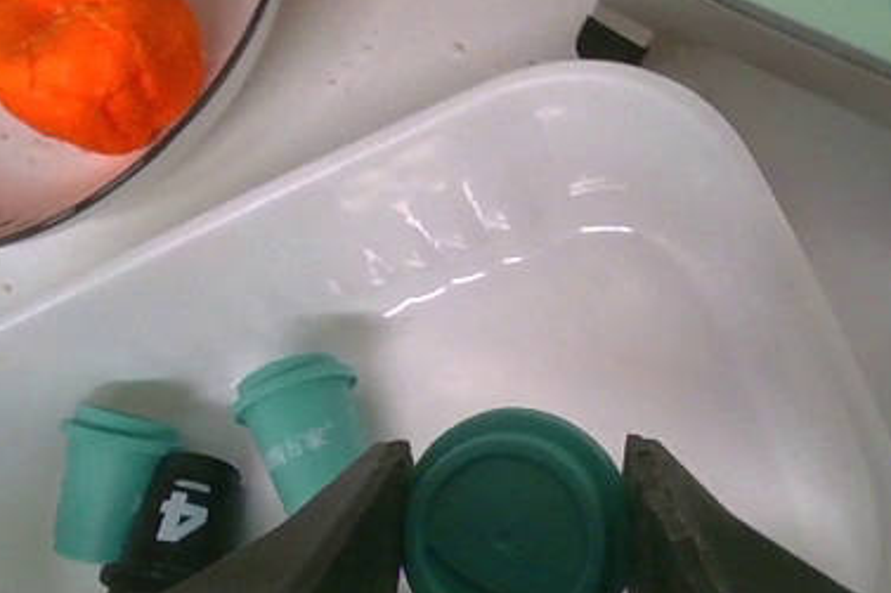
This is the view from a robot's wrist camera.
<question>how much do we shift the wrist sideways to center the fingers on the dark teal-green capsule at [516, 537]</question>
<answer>0.6 cm right</answer>
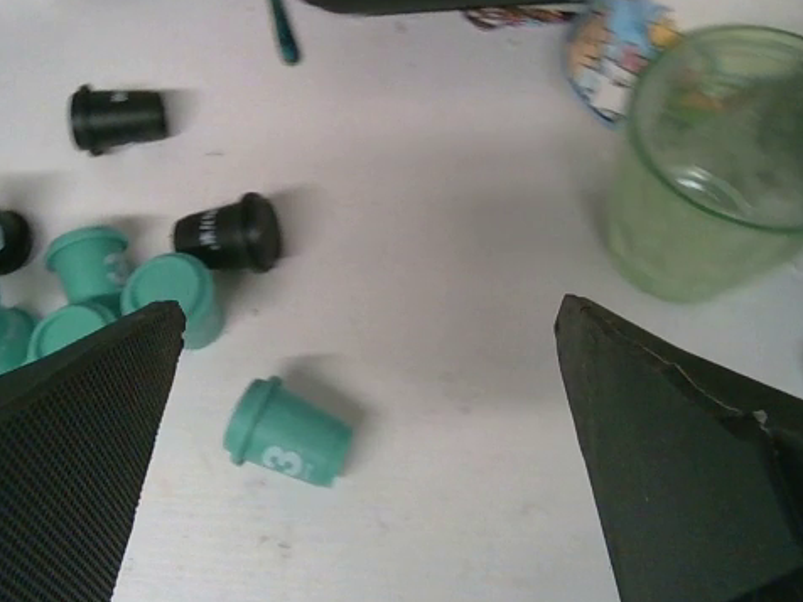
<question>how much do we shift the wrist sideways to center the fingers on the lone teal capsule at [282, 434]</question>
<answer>2.6 cm left</answer>
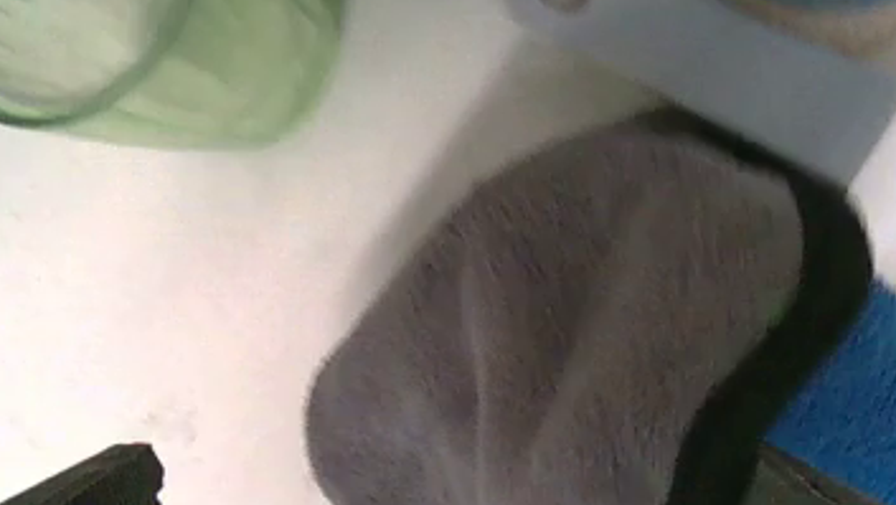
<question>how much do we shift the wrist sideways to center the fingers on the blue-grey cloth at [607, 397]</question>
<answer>3.6 cm right</answer>
